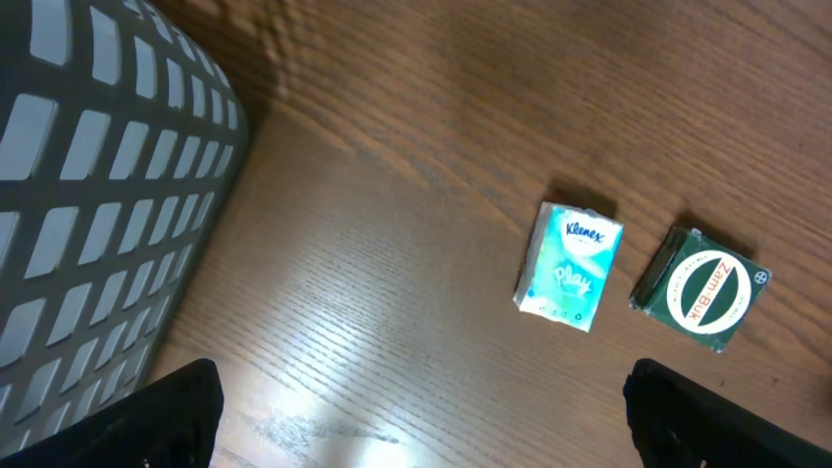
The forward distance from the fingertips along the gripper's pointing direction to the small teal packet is seventeen centimetres.
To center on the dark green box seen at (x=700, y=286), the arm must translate right.
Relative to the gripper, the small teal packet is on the right.
